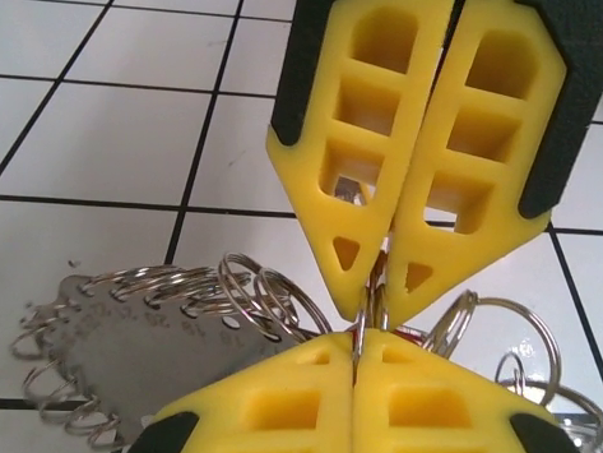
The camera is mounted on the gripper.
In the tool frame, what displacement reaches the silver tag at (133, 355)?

left by 0.088 metres; down by 0.082 metres; forward by 0.079 metres

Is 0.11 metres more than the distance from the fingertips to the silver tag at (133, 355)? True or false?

false

